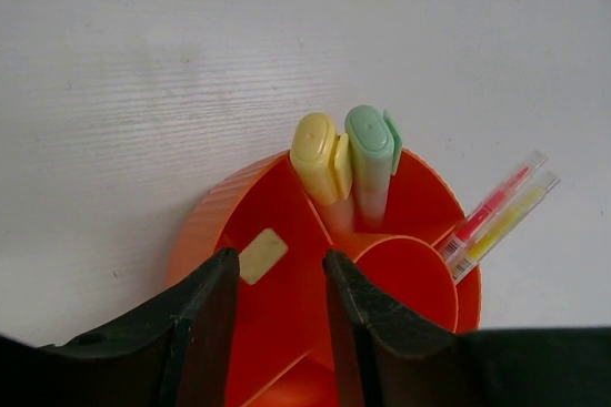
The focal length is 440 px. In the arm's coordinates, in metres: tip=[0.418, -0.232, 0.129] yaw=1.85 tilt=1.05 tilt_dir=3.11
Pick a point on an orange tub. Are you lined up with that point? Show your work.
Orange tub: pixel (289, 393)
Spot straight below the gripper: (197, 253)
Offset right in the picture ≈ 0.037 m
Offset up in the picture ≈ -0.072 m
Picture right, in the arm's axes = (cos(yaw), sin(yaw)) = (cos(1.85), sin(1.85)) = (-0.276, 0.961)
Picture up, in the arm's axes = (-sin(yaw), cos(yaw)) = (-0.961, -0.276)
Move = offset right × picture right + offset up × picture up = 0.037 × (-0.276, 0.961) + (-0.072) × (-0.961, -0.276) = (0.059, 0.055) m
Target = tip + move = (0.418, -0.232) + (0.059, 0.055) = (0.477, -0.177) m
Length of the move = √(0.059² + 0.055²) = 0.081 m
Lined up (within 0.02 m)? 0.081 ≥ 0.02, so no
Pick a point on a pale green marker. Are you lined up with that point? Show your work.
Pale green marker: pixel (376, 140)
Spot straight below the gripper: (197, 253)
Offset right in the picture ≈ 0.033 m
Offset up in the picture ≈ 0.042 m
Picture right, in the arm's axes = (cos(yaw), sin(yaw)) = (cos(1.85), sin(1.85)) = (-0.276, 0.961)
Picture up, in the arm's axes = (-sin(yaw), cos(yaw)) = (-0.961, -0.276)
Move = offset right × picture right + offset up × picture up = 0.033 × (-0.276, 0.961) + 0.042 × (-0.961, -0.276) = (-0.049, 0.020) m
Target = tip + move = (0.418, -0.232) + (-0.049, 0.020) = (0.369, -0.212) m
Length of the move = √((-0.049)² + 0.020²) = 0.053 m
Lined up (within 0.02 m)? 0.053 ≥ 0.02, so no
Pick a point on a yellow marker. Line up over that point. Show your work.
Yellow marker: pixel (319, 151)
Spot straight below the gripper: (197, 253)
Offset right in the picture ≈ 0.013 m
Offset up in the picture ≈ 0.037 m
Picture right, in the arm's axes = (cos(yaw), sin(yaw)) = (cos(1.85), sin(1.85)) = (-0.276, 0.961)
Picture up, in the arm's axes = (-sin(yaw), cos(yaw)) = (-0.961, -0.276)
Move = offset right × picture right + offset up × picture up = 0.013 × (-0.276, 0.961) + 0.037 × (-0.961, -0.276) = (-0.039, 0.002) m
Target = tip + move = (0.418, -0.232) + (-0.039, 0.002) = (0.379, -0.230) m
Length of the move = √((-0.039)² + 0.002²) = 0.039 m
Lined up before the move (within 0.02 m)? 0.039 ≥ 0.02, so no
